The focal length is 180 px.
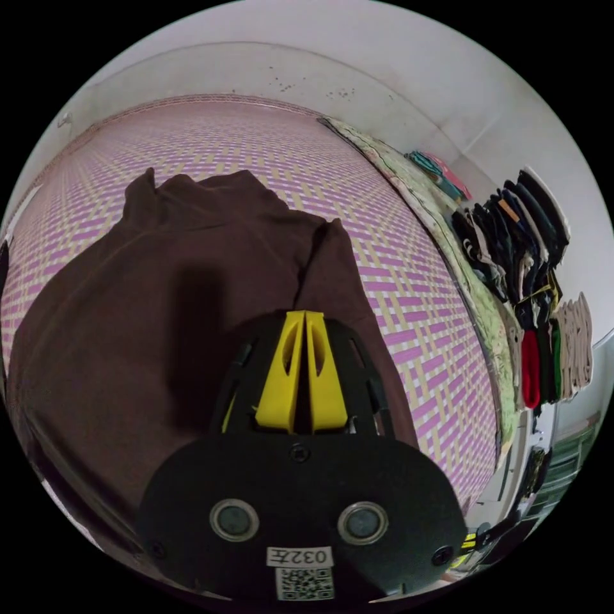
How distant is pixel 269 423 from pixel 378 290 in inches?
9.39

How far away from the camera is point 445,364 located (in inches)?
9.94

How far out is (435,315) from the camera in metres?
0.295

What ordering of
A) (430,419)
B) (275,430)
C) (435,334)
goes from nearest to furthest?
(275,430) < (430,419) < (435,334)

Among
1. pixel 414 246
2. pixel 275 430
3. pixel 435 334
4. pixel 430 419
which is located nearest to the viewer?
pixel 275 430

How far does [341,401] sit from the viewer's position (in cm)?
6.8

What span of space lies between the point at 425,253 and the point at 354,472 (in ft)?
1.612

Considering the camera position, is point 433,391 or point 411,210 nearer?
point 433,391

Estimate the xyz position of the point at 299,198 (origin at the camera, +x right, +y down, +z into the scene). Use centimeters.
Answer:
(-1.8, -20.2, 28.0)

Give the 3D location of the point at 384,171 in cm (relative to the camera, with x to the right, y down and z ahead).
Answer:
(29.9, -57.3, 56.0)

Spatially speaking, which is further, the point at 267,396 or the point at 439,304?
the point at 439,304

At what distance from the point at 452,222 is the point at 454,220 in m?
0.011

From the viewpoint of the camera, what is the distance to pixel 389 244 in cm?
33.0

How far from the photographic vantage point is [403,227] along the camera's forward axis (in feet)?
1.325

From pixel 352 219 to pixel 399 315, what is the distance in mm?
200

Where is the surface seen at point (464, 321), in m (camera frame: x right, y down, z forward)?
(0.377, 0.019, 0.346)

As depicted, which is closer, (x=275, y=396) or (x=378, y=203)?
(x=275, y=396)

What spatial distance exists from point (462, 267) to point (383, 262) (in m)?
0.354

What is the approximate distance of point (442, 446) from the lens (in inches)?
7.18

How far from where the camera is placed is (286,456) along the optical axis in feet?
0.145

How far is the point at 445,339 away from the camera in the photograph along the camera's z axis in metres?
0.280

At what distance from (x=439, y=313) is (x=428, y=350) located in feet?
0.354

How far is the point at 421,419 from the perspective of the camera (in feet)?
0.620
